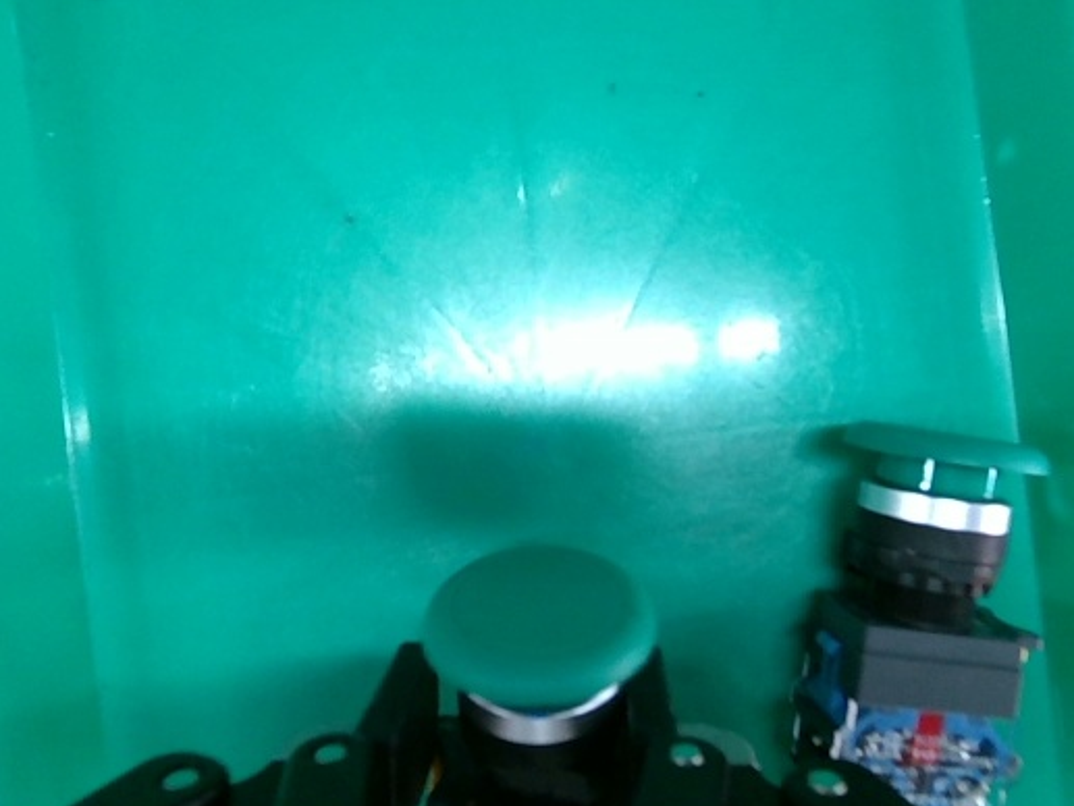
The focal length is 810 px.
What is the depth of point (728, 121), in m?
0.18
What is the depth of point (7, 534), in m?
0.16
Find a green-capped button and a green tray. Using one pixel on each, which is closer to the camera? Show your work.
Green-capped button: at (537, 626), depth ~ 13.4 cm
Green tray: at (377, 244), depth ~ 17.9 cm
Comparison: 13.4 < 17.9
Closer: green-capped button
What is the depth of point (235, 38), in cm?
17.7
